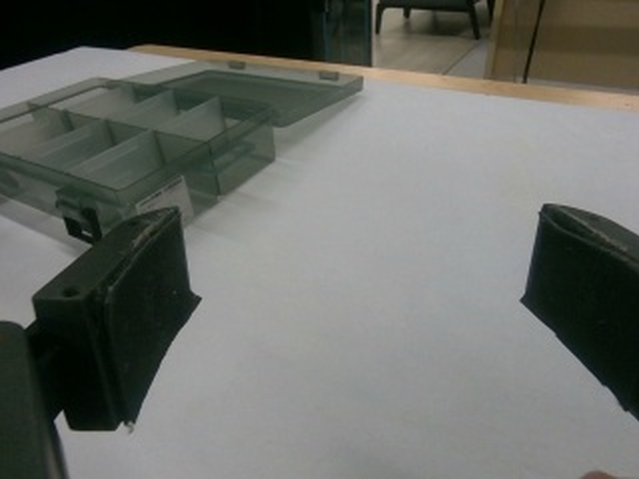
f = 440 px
Between the surface at [114, 262] and the surface at [416, 80], what's closest to the camera? the surface at [114, 262]
From this vantage point, how far off is the surface at [334, 60]? Give it in mm. roughly 1790 millimetres
Measured from the camera, is the surface at [524, 70] farther than the surface at [234, 456]? yes
Camera distance of the surface at [462, 360]? Give it in mm. roughly 174 millimetres
distance the surface at [114, 262] and the surface at [462, 360]
Give it in mm. roughly 144 millimetres
Along the viewing direction, how far away is the surface at [612, 142]? Give it in mm. roughly 307 millimetres
In three-dimensional space, how far apart are the surface at [612, 142] and the surface at [234, 456]? Give it in mm. roughly 321 millimetres
